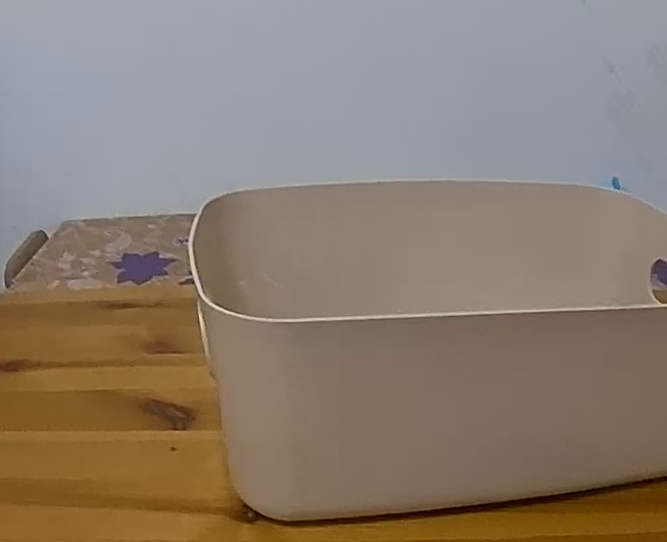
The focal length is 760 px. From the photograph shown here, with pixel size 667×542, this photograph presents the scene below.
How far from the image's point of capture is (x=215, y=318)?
1.031ft

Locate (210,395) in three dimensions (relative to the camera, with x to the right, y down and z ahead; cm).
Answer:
(-7.8, 7.8, 47.4)

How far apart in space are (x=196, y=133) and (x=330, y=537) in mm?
539

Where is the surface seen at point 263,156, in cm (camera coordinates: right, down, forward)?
(-7.4, -12.3, 80.3)

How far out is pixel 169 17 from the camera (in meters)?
0.745

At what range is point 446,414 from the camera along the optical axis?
1.070ft

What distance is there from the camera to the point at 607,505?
37.0 centimetres

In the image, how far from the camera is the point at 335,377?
311 millimetres

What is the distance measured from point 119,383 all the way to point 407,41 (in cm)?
46.7

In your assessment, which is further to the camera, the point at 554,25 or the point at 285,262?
the point at 554,25

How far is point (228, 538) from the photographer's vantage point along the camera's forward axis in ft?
1.147

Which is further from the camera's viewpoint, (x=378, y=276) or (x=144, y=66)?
(x=144, y=66)

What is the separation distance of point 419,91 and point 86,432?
19.95 inches

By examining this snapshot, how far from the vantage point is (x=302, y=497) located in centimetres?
34.2

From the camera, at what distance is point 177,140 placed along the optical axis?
79.1cm

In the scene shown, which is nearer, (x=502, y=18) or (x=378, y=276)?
(x=378, y=276)

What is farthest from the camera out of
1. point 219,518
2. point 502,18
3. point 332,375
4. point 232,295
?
point 502,18

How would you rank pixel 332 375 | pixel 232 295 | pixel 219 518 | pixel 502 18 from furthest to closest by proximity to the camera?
pixel 502 18 → pixel 232 295 → pixel 219 518 → pixel 332 375

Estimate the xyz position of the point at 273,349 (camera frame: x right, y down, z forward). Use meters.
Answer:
(-0.024, 0.031, 0.305)

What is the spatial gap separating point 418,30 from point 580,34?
173mm

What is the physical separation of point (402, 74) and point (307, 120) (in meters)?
0.109

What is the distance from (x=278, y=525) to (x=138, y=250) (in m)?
0.426

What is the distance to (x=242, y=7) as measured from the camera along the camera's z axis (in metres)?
0.744
